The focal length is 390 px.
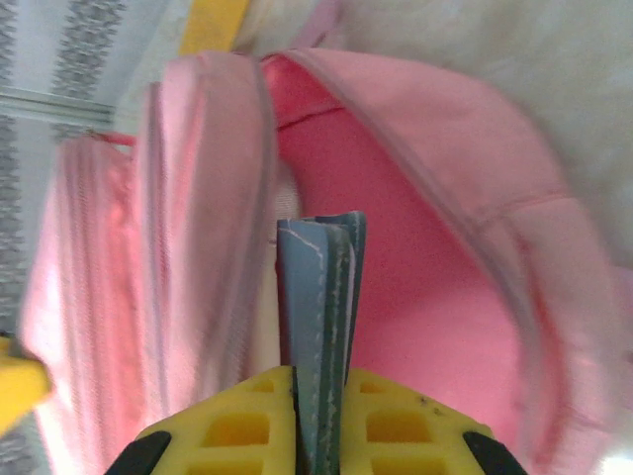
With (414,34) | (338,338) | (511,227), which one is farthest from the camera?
(414,34)

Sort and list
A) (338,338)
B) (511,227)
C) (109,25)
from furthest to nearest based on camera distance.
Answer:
1. (109,25)
2. (511,227)
3. (338,338)

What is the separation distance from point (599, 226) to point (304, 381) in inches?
7.02

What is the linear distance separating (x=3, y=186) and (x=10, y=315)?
24.0cm

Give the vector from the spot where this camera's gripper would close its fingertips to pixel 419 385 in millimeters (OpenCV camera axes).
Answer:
(58, 50, 128)

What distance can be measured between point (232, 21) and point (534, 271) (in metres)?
0.396

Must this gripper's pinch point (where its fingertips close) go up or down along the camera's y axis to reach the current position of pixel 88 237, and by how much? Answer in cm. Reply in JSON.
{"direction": "up", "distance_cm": 3.5}

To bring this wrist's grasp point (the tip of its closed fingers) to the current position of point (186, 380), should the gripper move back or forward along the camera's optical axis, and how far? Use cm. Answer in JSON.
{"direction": "forward", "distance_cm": 3.0}

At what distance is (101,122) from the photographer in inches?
32.88

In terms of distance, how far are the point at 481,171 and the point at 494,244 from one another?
3.4 cm

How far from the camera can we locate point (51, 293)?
16.3cm

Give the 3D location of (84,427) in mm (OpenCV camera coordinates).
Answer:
(-101, 82, 165)

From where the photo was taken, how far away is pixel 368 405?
0.235 ft

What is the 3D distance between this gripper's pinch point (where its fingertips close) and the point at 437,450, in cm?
3.9

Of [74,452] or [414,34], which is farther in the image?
[414,34]

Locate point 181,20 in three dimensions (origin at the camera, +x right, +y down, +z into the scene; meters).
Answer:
(-0.191, -0.303, 0.534)

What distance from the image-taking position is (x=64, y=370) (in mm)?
164

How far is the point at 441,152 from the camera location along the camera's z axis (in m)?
0.172

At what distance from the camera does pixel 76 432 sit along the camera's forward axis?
167 millimetres

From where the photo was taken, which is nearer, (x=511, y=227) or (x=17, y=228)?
(x=511, y=227)

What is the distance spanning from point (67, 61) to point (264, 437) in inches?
33.73

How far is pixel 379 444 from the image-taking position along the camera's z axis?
6.0 cm

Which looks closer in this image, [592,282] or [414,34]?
[592,282]

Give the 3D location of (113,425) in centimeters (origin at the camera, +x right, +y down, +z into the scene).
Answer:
(-8.9, 8.1, 16.6)

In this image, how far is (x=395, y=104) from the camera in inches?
7.42

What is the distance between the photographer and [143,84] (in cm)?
66.6

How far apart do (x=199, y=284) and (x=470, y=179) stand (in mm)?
116
